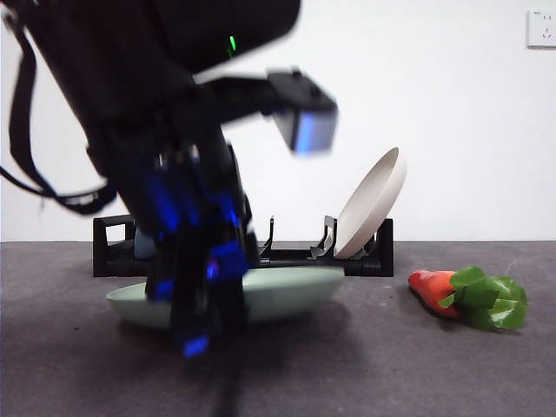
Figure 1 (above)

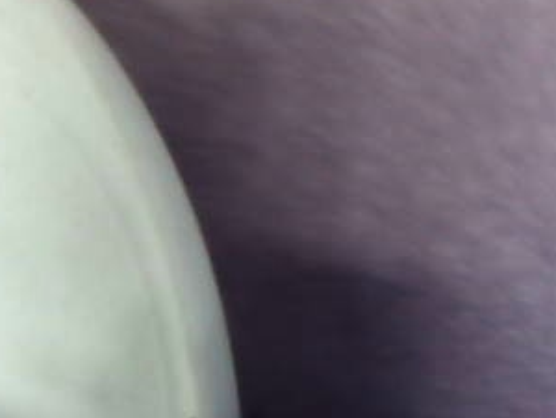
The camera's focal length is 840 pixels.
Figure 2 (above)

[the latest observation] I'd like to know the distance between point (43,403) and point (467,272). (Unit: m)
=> 0.090 m
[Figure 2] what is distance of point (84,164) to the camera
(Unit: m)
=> 0.166 m
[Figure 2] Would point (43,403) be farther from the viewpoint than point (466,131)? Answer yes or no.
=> yes
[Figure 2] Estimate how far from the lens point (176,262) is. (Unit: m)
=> 0.158 m
